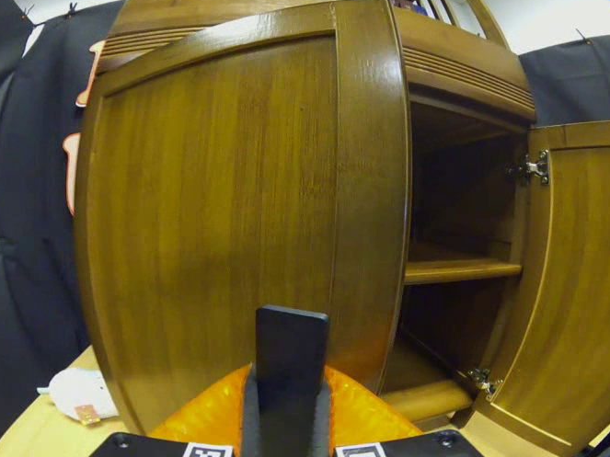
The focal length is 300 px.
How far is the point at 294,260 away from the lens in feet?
0.49

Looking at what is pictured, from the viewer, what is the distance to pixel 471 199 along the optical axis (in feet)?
1.44

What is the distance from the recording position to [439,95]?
0.27 m

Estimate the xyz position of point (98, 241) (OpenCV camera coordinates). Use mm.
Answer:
(-176, 12, 207)

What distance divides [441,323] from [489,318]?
146 mm

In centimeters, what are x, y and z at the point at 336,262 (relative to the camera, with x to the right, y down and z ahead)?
(1.5, 1.8, 13.9)

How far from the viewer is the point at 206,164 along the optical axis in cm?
15.9

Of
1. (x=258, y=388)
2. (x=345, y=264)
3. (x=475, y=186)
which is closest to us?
(x=258, y=388)

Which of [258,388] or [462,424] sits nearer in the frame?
[258,388]

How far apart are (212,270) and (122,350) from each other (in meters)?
0.15

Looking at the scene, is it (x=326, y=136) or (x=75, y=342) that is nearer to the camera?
(x=326, y=136)

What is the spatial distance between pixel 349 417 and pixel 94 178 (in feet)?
0.86

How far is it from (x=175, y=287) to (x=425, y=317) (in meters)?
0.54

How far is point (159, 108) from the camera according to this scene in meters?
0.17

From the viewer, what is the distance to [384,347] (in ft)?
0.43

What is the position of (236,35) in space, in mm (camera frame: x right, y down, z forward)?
(-39, -137, 142)

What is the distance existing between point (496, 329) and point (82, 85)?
48.46 inches

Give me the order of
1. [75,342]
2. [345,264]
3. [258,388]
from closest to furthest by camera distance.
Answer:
[258,388]
[345,264]
[75,342]

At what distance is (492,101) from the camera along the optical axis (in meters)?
0.28

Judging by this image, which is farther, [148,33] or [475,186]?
[475,186]

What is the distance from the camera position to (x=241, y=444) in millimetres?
66

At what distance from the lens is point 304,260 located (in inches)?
5.87

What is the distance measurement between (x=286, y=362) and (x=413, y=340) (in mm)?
591
